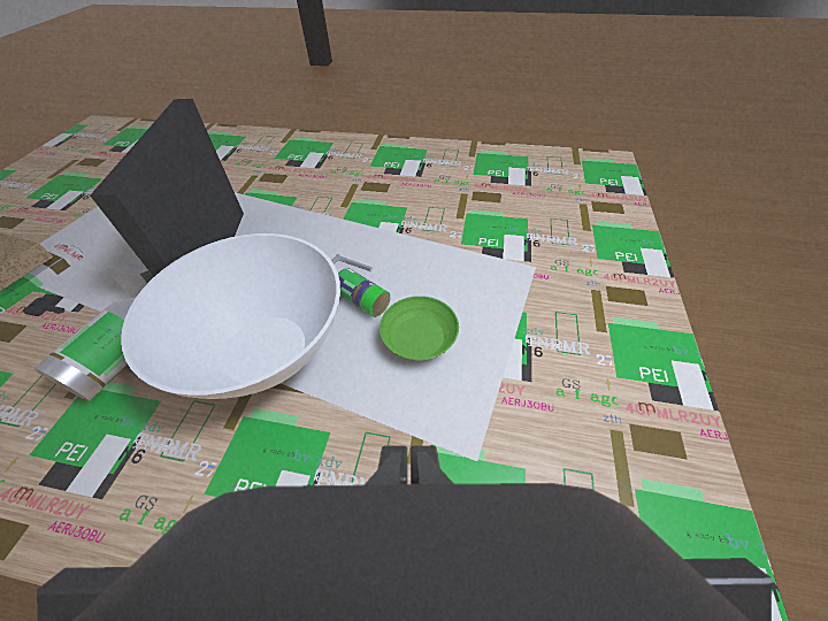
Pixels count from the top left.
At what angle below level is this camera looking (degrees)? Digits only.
50
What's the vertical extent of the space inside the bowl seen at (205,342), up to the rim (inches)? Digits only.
3.1
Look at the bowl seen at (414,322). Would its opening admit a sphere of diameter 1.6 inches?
Yes
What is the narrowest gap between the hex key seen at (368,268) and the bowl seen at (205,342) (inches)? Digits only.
2.7
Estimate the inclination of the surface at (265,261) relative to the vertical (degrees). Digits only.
29
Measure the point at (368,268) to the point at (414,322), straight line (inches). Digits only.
4.1
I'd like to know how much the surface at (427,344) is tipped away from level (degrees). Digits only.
0
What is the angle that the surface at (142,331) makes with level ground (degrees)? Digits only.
68
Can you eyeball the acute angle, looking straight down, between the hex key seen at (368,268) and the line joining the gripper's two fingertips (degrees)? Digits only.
28
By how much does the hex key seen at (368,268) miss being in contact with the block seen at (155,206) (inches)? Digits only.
5.4
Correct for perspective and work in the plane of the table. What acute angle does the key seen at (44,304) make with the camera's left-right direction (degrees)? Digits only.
14
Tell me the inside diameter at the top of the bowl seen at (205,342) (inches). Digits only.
7.2
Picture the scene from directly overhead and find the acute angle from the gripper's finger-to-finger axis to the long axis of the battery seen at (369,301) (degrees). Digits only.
40
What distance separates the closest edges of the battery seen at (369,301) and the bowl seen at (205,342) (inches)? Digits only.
1.2
